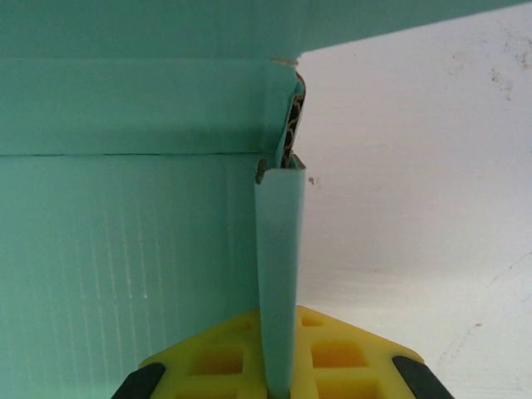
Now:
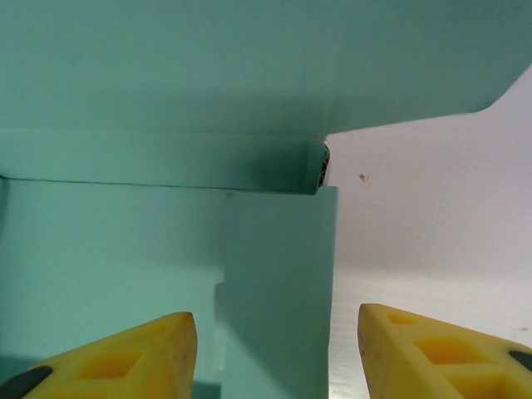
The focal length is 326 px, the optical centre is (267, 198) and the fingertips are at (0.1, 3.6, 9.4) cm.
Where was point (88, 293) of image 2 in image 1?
out of view
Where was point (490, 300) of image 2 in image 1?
[446, 299]
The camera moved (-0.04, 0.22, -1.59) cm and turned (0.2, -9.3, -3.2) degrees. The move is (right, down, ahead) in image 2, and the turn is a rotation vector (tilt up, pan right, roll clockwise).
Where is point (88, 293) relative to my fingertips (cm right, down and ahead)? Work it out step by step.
Match in image 1: out of view, so can't triangulate
Depth by eye ≈ 14.1 cm
Right of the camera = (x - centre x) · depth / focal length = (88 - 267) · 14.1 / 326 = -7.7 cm
Down from the camera = (y - centre y) · depth / focal length = (293 - 198) · 14.1 / 326 = 4.1 cm
From the fingertips = (right, down, depth) - fingertips = (-7.7, 4.1, 14.1) - (0.1, 3.6, 9.4) = (-7.8, 0.5, 4.7) cm
Is that point where the fingertips would close? no
